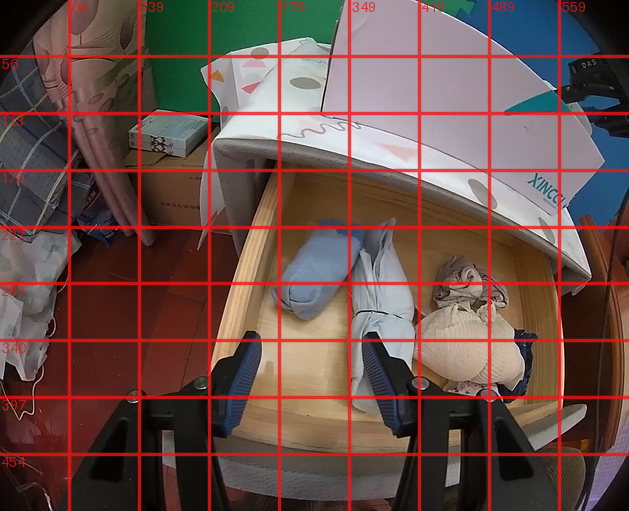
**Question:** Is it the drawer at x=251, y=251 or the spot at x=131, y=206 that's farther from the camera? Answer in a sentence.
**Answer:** Seen from the camera, of the drawer at x=251, y=251 and the spot at x=131, y=206 the further one is the spot at x=131, y=206.

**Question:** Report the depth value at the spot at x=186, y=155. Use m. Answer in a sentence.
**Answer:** The camera is separated from the spot at x=186, y=155 by 0.443 metres.

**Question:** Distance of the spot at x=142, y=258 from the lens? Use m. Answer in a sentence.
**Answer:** The range from the camera to the spot at x=142, y=258 is 0.563 metres.

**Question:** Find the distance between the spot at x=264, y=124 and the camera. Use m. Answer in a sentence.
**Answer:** The spot at x=264, y=124 has a depth from the camera of 0.145 metres.

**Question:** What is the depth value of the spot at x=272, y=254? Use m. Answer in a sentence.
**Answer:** The depth of the spot at x=272, y=254 is 0.246 metres.

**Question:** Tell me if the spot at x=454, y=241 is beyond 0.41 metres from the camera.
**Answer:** no

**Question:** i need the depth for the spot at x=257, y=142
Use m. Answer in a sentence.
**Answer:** The spot at x=257, y=142 is at a depth of 0.140 metres.

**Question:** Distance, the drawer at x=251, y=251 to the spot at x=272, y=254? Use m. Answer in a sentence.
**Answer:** The drawer at x=251, y=251 and the spot at x=272, y=254 are 0.069 metres apart.

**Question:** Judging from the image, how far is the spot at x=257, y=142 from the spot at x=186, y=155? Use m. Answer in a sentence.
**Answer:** A straight line from the spot at x=257, y=142 to the spot at x=186, y=155 would be 0.425 metres long.

